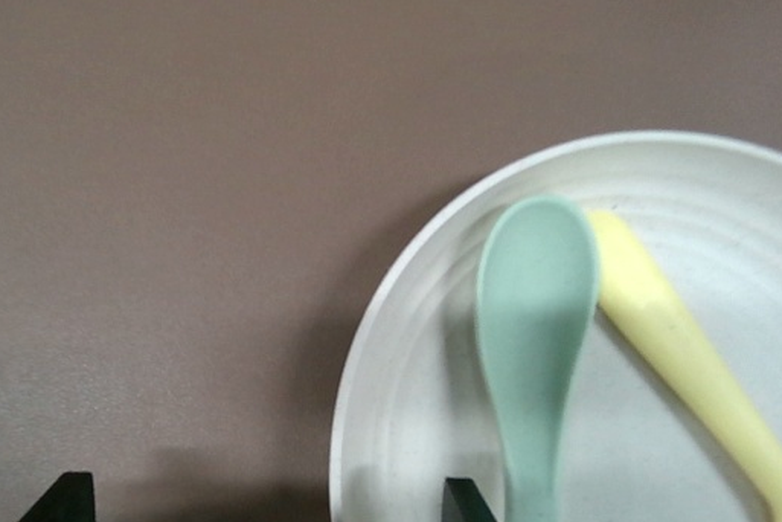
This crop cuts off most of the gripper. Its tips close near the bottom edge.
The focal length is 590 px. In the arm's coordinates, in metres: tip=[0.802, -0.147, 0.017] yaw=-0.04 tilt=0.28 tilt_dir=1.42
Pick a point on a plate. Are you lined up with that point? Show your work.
Plate: at (659, 510)
Spot straight below the gripper: (271, 499)
Gap right in the image ≈ 0.121 m
Gap up in the image ≈ -0.005 m
Image right, in the arm's axes = (cos(yaw), sin(yaw)) = (cos(-0.04), sin(-0.04)) = (0.999, -0.040)
Image up, in the arm's axes = (-sin(yaw), cos(yaw)) = (0.040, 0.999)
Move = gap right * image right + gap up * image up = 0.121 * (0.999, -0.040) + (-0.005) * (0.040, 0.999) = (0.121, -0.010) m
New position = tip + move = (0.802, -0.147) + (0.121, -0.010) = (0.923, -0.157) m
Distance to move = sqrt(0.121^2 + (-0.010)^2) = 0.121 m
Lined up (within 0.02 m)? 0.121 >= 0.02, so no
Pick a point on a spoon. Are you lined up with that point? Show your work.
Spoon: at (537, 272)
Spot straight below the gripper: (271, 499)
Gap right in the image ≈ 0.080 m
Gap up in the image ≈ 0.067 m
Image right, in the arm's axes = (cos(yaw), sin(yaw)) = (cos(-0.04), sin(-0.04)) = (0.999, -0.040)
Image up, in the arm's axes = (-sin(yaw), cos(yaw)) = (0.040, 0.999)
Move = gap right * image right + gap up * image up = 0.080 * (0.999, -0.040) + 0.067 * (0.040, 0.999) = (0.083, 0.064) m
New position = tip + move = (0.802, -0.147) + (0.083, 0.064) = (0.885, -0.083) m
Distance to move = sqrt(0.083^2 + 0.064^2) = 0.105 m
Lined up (within 0.02 m)? 0.105 >= 0.02, so no
